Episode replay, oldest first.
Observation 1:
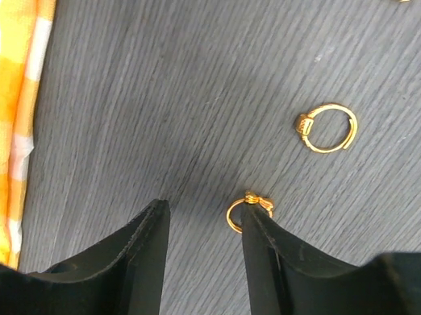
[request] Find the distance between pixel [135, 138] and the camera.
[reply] 0.142 m
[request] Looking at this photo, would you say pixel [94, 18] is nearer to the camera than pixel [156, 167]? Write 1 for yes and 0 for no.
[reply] 1
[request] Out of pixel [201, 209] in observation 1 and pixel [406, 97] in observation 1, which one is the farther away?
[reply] pixel [201, 209] in observation 1
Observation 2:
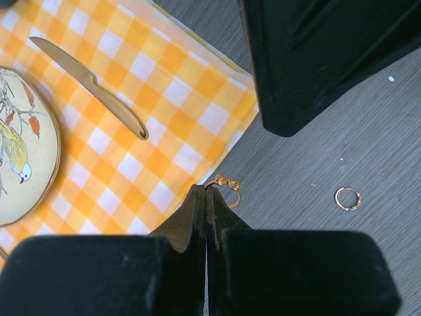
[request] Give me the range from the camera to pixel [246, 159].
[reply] 0.261 m
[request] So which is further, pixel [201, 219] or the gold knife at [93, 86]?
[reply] the gold knife at [93, 86]
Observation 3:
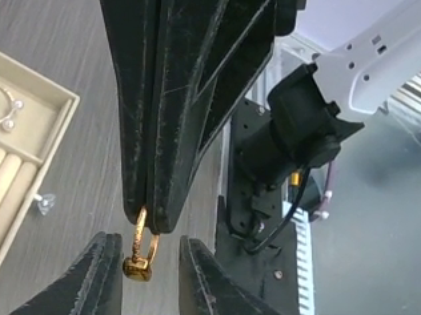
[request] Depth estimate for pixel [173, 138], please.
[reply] 0.141 m
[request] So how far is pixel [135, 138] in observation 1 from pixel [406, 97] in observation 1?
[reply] 0.113 m
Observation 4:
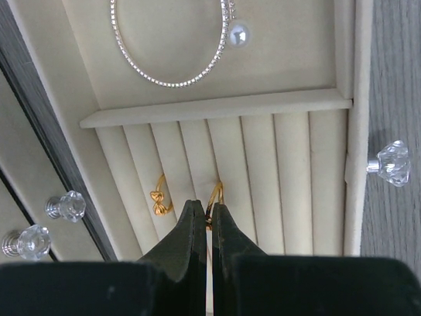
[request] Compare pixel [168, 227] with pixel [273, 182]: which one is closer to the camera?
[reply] pixel [273, 182]
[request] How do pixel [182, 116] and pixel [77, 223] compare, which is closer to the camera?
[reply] pixel [182, 116]
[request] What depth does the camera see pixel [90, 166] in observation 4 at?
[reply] 0.158 m
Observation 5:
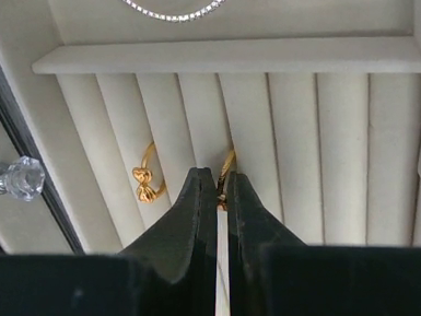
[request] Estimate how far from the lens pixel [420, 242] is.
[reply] 0.134 m
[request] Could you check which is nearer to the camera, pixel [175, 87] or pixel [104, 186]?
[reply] pixel [175, 87]
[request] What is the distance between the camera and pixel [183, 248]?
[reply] 0.080 m
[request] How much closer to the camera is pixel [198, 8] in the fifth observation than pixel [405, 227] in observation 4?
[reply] 0.026 m
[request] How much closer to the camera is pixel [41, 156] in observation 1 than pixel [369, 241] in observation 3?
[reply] 0.533 m
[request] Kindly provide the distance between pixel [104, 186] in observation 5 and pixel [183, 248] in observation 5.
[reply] 0.106 m
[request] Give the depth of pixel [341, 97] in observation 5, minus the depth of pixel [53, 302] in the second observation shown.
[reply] 0.091 m
